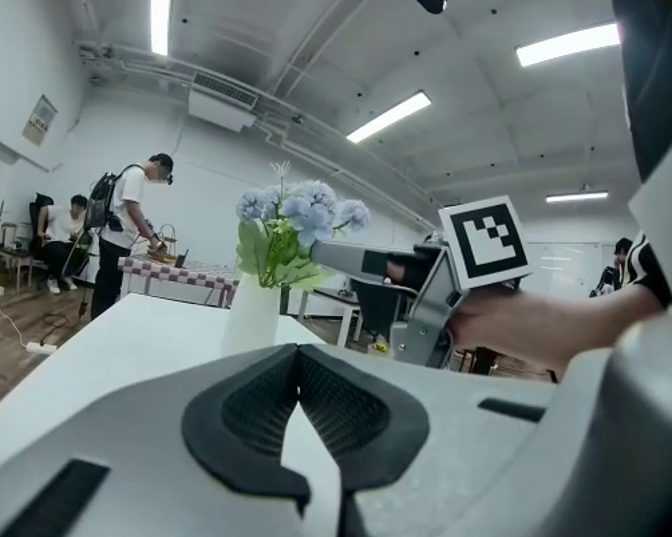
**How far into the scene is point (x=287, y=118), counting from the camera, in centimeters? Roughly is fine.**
257

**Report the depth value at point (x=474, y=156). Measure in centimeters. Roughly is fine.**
351

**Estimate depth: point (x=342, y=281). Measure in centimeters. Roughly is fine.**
428

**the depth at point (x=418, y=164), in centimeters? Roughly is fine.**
425

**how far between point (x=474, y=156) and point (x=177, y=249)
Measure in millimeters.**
5736

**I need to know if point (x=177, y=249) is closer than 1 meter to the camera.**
no

